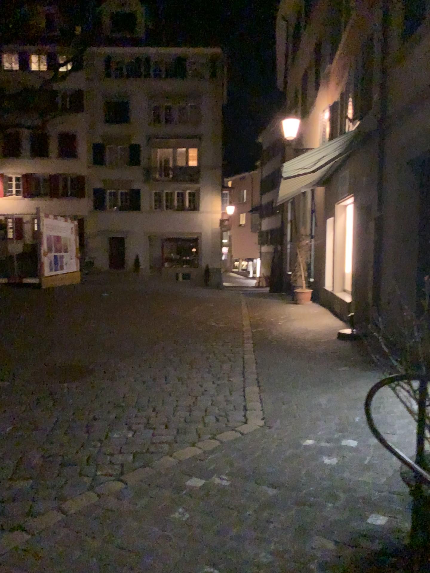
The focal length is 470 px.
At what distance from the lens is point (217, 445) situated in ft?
11.1

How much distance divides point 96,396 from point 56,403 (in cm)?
36

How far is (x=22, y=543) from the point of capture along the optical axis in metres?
2.34

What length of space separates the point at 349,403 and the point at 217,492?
5.96 ft

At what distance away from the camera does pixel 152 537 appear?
2350 millimetres

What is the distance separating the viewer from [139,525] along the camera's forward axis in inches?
96.1

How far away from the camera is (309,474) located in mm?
2914

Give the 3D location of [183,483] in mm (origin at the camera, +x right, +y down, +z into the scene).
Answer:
(-184, 1228, 2857)

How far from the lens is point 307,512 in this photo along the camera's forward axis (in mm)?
2521

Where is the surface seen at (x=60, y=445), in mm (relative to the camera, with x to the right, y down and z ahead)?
(-1116, 1201, 3439)

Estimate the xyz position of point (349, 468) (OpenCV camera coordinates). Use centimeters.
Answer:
(85, 118, 297)

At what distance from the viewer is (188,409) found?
4113mm

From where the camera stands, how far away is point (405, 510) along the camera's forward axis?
247 cm

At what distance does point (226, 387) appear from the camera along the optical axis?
472 centimetres
